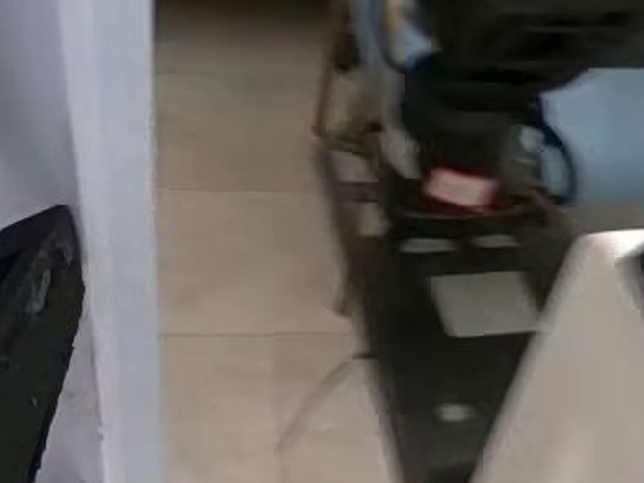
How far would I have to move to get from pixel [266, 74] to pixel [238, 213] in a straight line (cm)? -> About 45.4 centimeters, straight-line.
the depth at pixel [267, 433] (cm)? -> 166.5 centimeters.
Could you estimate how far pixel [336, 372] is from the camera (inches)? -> Somewhere near 69.8 inches.
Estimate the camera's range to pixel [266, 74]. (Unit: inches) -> 92.4 inches.
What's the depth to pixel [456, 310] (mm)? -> The depth is 653 millimeters.
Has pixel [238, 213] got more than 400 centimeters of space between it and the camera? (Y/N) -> N
